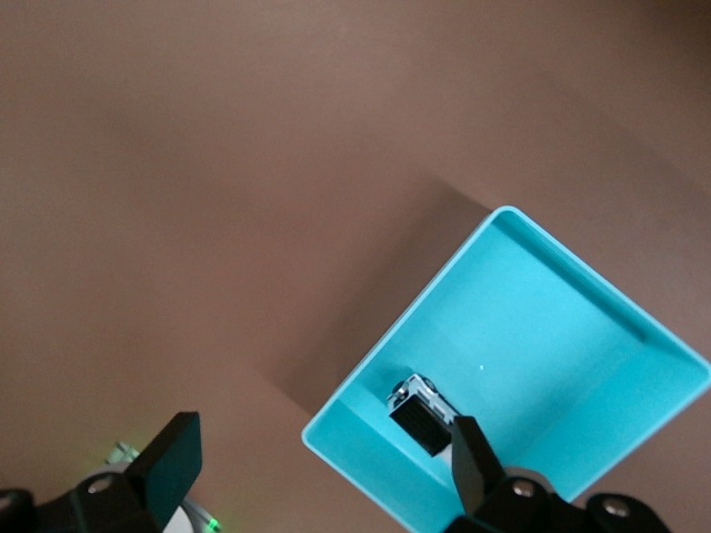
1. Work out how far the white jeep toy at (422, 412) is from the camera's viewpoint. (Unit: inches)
18.2
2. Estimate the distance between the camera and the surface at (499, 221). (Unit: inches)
18.8
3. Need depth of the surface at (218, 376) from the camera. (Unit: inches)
22.4
